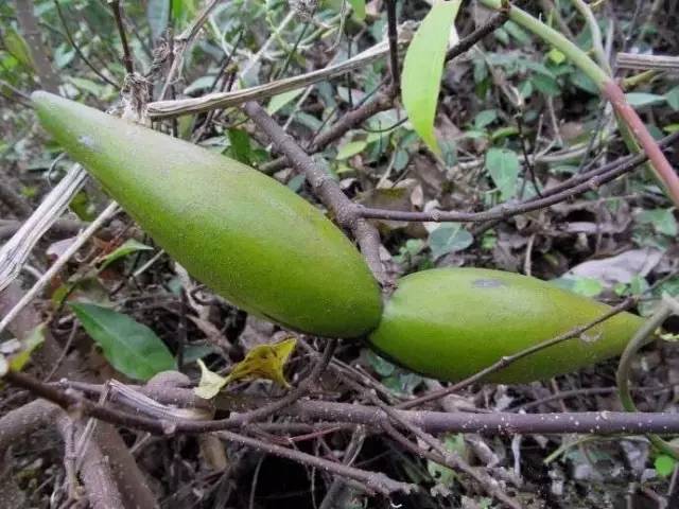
Q: From where this photo was taken, how far away is the smaller green fruit @ [493, 326]?
1) 7.7in 2) 11.7in
A: 2)
Q: Is it the case that the large green fruit @ [223, 223] is closer to the camera than the elongated leaf @ [125, 341]?
1) No 2) Yes
A: 2)
Q: Tell me the distance between the large green fruit @ [223, 223] and the elongated leaf @ [125, 341].
1) 17.7in 2) 9.3in 3) 2.5in 4) 4.8in
A: 4)
